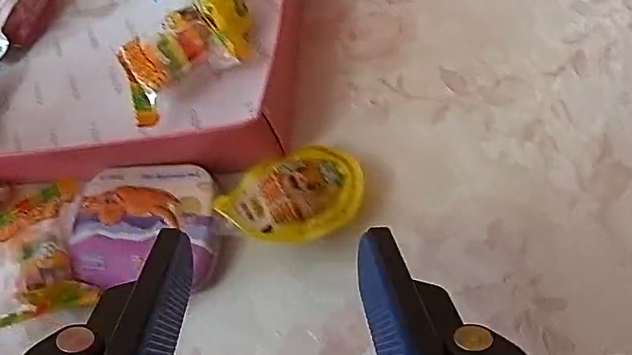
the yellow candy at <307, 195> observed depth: 15.9 centimeters
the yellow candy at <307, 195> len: 4.5 centimeters
